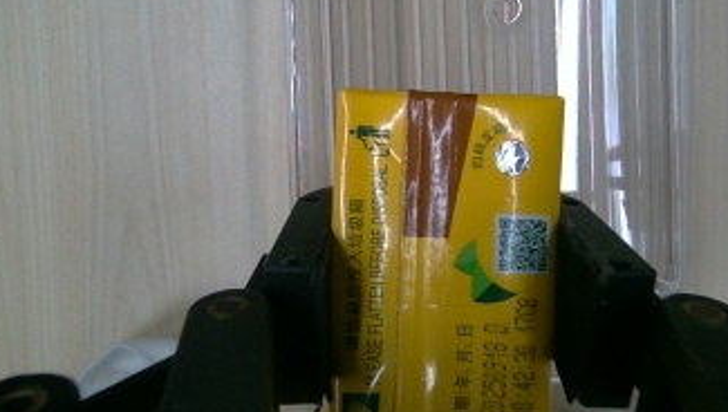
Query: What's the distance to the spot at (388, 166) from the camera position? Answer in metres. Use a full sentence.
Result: The distance from the camera to the spot at (388, 166) is 0.070 metres.
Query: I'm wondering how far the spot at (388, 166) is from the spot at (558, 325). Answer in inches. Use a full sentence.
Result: The segment joining the spot at (558, 325) and the spot at (388, 166) has a length of 1.3 inches.
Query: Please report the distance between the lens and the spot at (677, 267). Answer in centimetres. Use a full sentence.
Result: The spot at (677, 267) lies at roughly 20.8 centimetres from the camera.
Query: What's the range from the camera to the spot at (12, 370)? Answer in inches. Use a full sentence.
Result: Measured from the camera, the spot at (12, 370) is 8.9 inches away.
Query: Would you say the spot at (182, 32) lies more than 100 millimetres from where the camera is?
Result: yep
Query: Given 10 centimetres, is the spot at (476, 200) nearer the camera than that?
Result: yep
